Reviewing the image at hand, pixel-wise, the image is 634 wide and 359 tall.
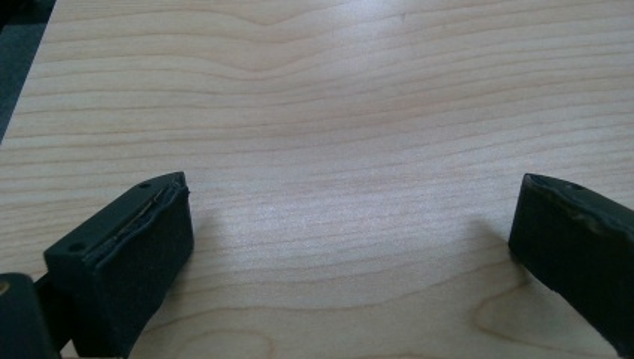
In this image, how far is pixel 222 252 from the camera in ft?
0.407

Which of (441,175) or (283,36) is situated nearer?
(441,175)

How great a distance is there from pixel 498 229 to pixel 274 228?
8.8 cm

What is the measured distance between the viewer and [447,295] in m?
0.116

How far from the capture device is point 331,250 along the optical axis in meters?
0.124

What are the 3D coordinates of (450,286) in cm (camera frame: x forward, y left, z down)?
(11.7, -4.8, 3.9)

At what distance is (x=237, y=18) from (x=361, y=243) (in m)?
0.140

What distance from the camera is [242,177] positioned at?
0.138 metres

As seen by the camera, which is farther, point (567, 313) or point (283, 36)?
point (283, 36)

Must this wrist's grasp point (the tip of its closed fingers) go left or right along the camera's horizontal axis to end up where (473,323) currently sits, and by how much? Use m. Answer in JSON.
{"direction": "right", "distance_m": 0.044}

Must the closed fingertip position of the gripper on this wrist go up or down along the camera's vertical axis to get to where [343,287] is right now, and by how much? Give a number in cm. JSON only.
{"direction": "down", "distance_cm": 3.7}

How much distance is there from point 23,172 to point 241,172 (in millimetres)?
96

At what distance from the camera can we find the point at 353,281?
4.67 inches

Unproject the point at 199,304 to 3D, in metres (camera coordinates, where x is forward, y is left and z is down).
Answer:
(0.116, 0.042, 0.045)

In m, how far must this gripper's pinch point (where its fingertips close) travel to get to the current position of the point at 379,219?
0.026

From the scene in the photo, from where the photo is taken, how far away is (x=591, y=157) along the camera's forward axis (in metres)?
0.139

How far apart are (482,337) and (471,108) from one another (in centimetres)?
9.8

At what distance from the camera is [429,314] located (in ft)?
0.372

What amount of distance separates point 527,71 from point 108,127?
20.4 centimetres

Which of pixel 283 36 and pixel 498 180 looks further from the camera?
pixel 283 36

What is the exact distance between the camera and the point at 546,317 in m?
0.112

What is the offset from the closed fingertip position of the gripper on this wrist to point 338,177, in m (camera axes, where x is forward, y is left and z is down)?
(0.025, 0.001, -0.003)

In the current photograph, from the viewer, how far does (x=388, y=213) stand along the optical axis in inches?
5.11

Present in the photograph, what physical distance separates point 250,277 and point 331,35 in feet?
0.423

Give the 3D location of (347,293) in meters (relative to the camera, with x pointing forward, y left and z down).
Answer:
(0.117, -0.011, 0.041)
